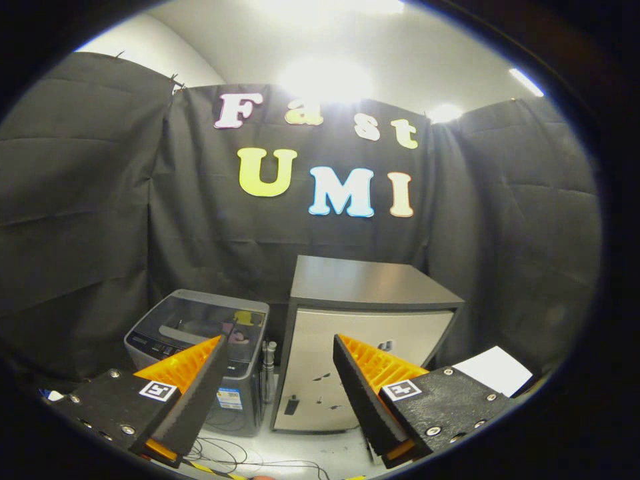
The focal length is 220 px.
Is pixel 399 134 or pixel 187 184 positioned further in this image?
pixel 399 134

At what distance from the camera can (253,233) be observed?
87.4 centimetres

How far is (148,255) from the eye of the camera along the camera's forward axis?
728 mm

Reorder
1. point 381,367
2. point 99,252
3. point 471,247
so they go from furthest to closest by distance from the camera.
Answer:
point 471,247 → point 99,252 → point 381,367

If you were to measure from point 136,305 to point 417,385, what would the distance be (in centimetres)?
104.7

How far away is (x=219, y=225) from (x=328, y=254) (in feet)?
1.601

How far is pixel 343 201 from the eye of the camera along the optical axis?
3.110ft

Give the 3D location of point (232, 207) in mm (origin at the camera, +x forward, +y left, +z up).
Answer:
(830, 352, 158)

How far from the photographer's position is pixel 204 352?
0.104 metres

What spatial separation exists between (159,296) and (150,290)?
0.053 meters

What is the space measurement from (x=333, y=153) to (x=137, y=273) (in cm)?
106.6

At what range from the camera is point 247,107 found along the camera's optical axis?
78.3 centimetres

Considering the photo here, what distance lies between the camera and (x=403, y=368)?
9.0cm

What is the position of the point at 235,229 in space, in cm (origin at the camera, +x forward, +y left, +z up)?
(84.6, 34.5, 5.1)

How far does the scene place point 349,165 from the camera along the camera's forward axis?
93.7 cm

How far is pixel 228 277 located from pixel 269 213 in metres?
0.364

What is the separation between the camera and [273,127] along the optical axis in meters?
0.836

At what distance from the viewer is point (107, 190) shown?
511 mm

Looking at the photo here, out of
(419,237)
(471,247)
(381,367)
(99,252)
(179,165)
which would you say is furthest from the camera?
(419,237)

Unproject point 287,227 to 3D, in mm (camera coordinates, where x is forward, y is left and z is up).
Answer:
(907, 134, 60)

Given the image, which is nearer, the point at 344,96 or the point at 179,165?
the point at 179,165

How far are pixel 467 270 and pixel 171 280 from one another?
4.548 ft
